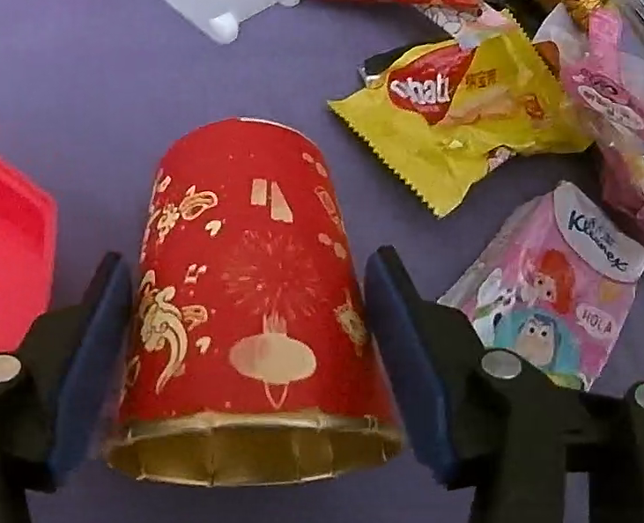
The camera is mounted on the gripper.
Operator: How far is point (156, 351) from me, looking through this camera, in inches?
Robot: 3.8 inches
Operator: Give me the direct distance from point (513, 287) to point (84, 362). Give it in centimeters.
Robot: 14.4 centimeters
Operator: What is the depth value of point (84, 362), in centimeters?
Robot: 8.3 centimeters
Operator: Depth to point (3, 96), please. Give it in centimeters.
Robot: 16.6 centimeters
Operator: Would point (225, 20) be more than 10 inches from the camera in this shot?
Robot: no
